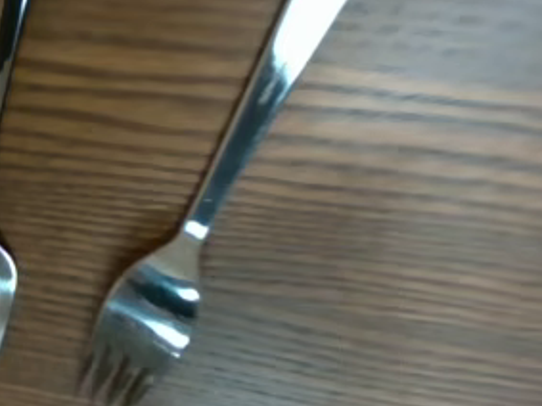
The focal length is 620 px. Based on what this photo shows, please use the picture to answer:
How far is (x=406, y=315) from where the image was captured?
7.46 inches

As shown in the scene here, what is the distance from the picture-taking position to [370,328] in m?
0.191

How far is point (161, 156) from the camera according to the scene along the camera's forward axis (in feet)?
0.590

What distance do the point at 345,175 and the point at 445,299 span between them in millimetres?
48

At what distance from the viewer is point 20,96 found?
0.579 feet

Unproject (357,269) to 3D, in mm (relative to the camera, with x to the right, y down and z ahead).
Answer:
(25, 20, 187)

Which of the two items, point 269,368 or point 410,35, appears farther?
point 269,368

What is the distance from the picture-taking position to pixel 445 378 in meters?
0.194

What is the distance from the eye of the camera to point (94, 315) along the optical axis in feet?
0.628

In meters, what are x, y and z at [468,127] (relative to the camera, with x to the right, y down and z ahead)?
(0.054, -0.021, 0.177)

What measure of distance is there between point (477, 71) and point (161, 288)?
0.350 feet

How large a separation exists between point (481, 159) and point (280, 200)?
0.186ft

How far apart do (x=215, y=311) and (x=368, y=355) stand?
0.160 feet

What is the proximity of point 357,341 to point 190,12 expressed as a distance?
108 mm

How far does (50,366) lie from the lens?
0.642 ft

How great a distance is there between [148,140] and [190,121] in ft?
0.045

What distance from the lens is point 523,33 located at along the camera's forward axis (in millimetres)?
171

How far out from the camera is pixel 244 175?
0.181 meters

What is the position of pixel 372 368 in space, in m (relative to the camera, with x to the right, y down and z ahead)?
(0.031, 0.051, 0.194)
